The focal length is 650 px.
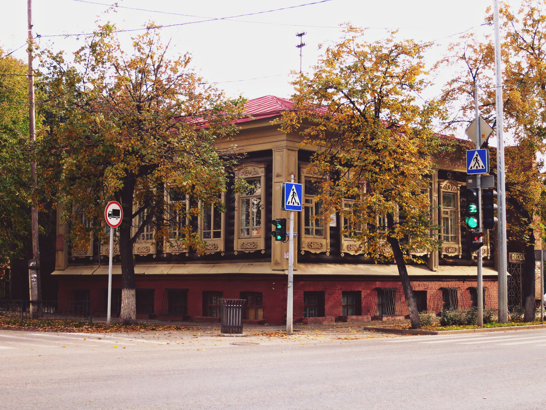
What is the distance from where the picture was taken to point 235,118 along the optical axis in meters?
21.3

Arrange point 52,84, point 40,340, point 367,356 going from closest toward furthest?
point 367,356 → point 40,340 → point 52,84

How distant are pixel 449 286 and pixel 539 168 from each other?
7320mm

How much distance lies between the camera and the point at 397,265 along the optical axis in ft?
70.3

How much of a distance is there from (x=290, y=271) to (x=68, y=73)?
9.01 m

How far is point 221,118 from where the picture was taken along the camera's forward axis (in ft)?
69.6

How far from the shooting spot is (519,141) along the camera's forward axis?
24170mm

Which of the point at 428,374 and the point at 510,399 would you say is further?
the point at 428,374

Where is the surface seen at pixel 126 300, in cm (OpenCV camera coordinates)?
(-488, 318, 2148)

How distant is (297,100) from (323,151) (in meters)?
4.29

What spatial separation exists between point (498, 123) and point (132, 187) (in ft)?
41.2

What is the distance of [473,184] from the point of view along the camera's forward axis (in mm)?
21269

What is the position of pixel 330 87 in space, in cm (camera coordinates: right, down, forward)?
(177, -364, 2004)

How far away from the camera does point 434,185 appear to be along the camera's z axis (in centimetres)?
2908

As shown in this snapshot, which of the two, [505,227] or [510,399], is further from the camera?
[505,227]

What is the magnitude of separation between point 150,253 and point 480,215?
1373 centimetres

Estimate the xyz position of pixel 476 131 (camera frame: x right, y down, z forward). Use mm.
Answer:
(6827, -2463, 21659)

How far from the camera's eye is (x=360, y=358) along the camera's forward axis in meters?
12.1

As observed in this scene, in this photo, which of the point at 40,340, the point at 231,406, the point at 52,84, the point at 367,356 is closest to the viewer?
the point at 231,406

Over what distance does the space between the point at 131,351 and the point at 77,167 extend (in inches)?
335

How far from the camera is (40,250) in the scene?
32960 millimetres

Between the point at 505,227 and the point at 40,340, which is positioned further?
the point at 505,227

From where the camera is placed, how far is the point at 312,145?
75.3 ft
